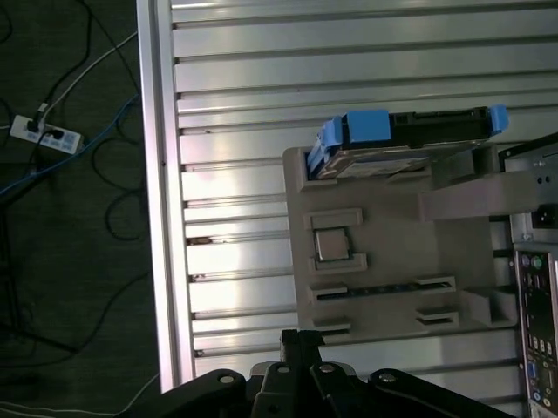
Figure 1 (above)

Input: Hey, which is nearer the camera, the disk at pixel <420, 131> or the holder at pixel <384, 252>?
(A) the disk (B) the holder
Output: (A)
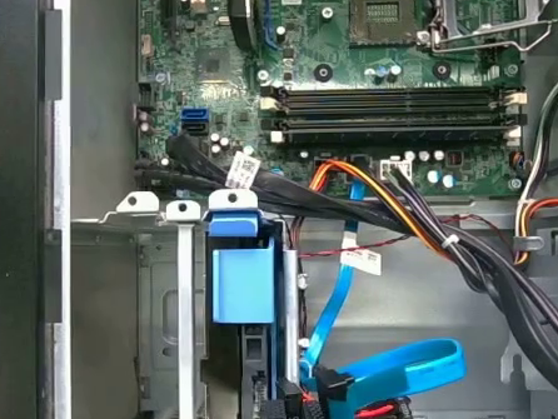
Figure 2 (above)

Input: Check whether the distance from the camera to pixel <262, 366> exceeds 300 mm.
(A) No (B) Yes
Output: (A)
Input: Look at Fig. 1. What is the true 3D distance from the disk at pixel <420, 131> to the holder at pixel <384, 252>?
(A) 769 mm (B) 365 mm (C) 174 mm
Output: (C)
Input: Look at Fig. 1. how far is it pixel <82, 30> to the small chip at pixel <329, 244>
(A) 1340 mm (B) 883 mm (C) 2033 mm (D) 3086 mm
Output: (A)
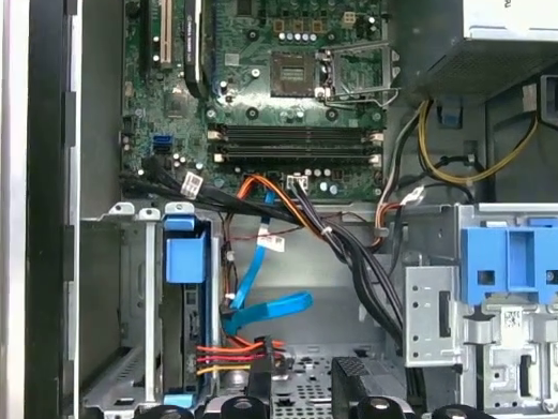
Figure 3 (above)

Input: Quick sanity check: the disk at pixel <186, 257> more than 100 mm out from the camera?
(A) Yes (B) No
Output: (A)
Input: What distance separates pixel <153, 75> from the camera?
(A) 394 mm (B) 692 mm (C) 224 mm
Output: (A)
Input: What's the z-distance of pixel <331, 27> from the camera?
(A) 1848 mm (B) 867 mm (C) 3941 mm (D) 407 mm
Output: (D)
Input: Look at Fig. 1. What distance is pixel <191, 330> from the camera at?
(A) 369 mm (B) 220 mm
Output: (A)
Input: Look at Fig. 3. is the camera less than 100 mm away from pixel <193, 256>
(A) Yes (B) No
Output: (B)
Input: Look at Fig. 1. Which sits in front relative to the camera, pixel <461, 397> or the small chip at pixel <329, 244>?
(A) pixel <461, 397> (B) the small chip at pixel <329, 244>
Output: (A)
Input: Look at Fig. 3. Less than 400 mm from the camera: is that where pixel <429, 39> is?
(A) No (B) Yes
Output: (B)
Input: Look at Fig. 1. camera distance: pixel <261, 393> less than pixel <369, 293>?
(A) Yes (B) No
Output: (A)
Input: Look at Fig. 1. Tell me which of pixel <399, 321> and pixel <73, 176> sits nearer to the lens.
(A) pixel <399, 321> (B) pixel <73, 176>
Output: (A)
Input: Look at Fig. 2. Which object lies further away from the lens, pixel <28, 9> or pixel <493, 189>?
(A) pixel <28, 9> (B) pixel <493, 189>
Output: (B)
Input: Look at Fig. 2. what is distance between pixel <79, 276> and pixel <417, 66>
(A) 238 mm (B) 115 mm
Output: (A)
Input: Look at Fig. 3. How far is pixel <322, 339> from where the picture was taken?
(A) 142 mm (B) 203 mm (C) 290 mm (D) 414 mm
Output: (D)
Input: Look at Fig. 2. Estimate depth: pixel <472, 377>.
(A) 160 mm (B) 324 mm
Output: (B)
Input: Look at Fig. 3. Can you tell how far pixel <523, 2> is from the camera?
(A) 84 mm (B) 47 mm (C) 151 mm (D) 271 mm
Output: (D)
